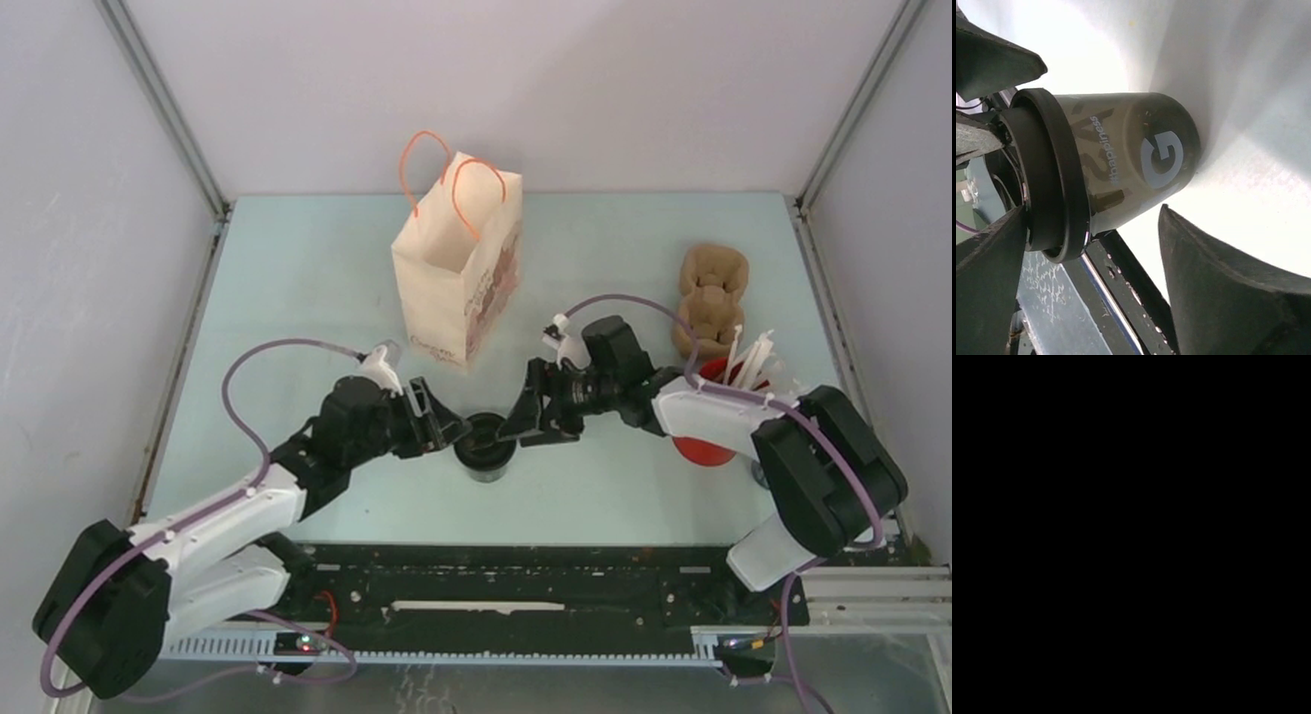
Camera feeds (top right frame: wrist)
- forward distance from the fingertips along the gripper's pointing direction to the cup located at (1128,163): 1.6 cm
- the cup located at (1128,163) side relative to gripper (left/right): right
